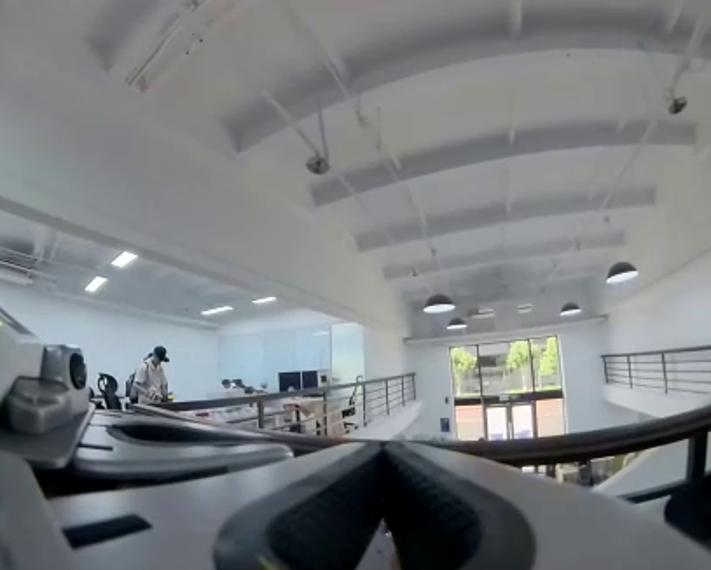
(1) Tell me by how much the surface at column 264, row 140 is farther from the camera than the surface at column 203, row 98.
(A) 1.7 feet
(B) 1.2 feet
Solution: A
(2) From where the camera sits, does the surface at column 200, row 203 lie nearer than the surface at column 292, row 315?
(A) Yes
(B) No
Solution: A
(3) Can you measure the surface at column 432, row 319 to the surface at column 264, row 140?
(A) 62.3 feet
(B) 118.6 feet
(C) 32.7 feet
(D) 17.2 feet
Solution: D
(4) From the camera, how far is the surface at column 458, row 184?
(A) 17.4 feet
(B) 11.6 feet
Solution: B
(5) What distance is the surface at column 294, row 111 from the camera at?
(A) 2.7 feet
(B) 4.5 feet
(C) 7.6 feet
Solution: C
